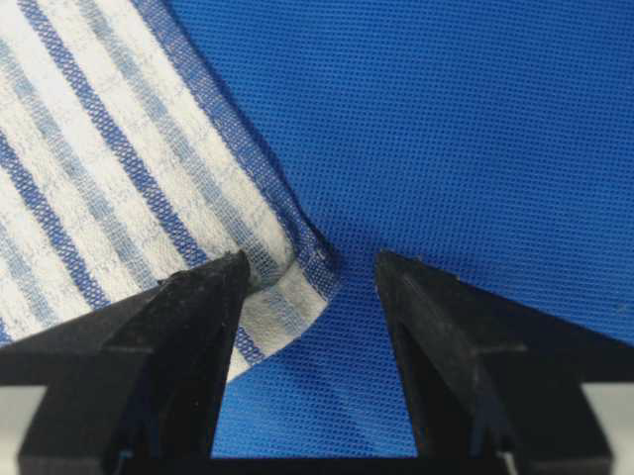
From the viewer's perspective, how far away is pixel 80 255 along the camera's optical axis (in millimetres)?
178

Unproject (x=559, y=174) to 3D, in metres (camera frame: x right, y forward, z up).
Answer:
(0.067, 0.171, 0.019)

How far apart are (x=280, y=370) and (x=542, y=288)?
0.243 ft

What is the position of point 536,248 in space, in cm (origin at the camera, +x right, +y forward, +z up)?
(6.0, 17.0, -0.1)

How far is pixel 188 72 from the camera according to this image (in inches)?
7.04

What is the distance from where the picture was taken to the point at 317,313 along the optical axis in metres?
0.171

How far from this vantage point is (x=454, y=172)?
17.2 centimetres

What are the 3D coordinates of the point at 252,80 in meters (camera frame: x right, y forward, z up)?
(-0.017, 0.177, 0.046)

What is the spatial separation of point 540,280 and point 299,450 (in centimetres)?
7.9

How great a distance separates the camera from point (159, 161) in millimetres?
178

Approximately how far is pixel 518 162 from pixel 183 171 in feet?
0.301

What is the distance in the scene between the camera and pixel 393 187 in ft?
0.566

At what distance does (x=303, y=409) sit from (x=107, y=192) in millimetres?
81

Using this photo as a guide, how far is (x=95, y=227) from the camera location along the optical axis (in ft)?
0.584

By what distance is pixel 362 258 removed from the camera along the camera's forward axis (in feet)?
0.565

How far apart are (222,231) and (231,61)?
0.048 metres

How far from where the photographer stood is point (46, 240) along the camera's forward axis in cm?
17.9

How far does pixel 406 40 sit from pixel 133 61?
0.252 ft
